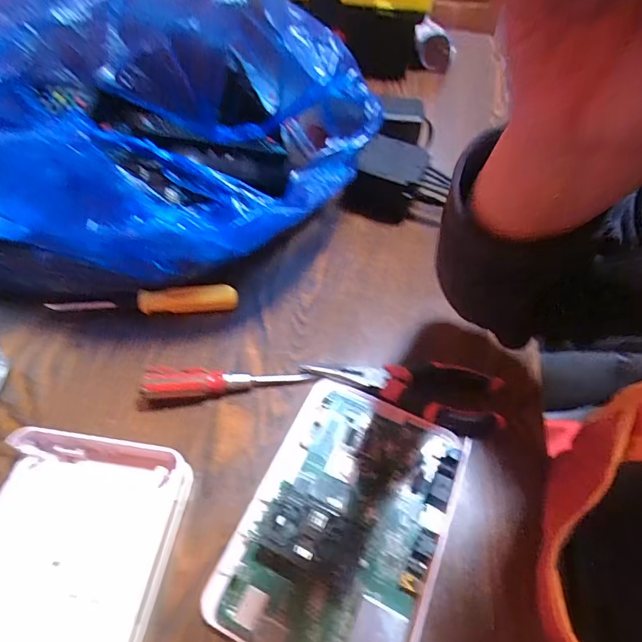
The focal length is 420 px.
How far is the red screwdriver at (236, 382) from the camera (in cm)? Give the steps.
Edges: (141, 380), (313, 379)
Real span across the line of sight ≈ 13.4 cm
Apparent span = √((313 - 141)² + (380 - 379)²) = 172 px
Distance = focal length · real span / apparent span = 420 · 13.4 / 172 = 32.7 cm
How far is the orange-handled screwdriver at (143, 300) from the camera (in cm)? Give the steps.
Edges: (49, 308), (239, 297)
Real span across the line of sight ≈ 17.2 cm
Apparent span = √((239 - 49)² + (308 - 297)²) = 190 px
Distance = focal length · real span / apparent span = 420 · 17.2 / 190 = 38.0 cm
